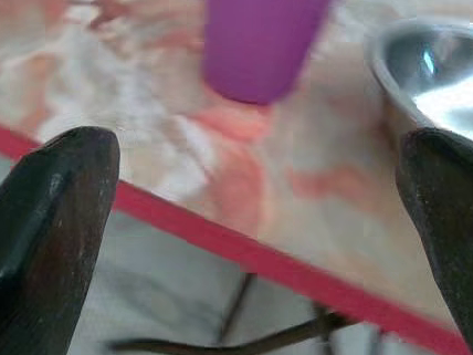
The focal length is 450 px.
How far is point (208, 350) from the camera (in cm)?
73.0
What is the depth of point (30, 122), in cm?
20.1
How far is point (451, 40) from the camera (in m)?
0.26
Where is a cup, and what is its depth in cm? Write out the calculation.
Position in the image: (270, 7)
Opposite edges: (206, 9), (326, 14)
Size in the image = √((326 − 206)² + (14 − 9)²) = 120 px
Actual size ≈ 5.9 cm
Distance = focal length × actual size / size in the image = 450 × 5.9 / 120 = 22.1 cm
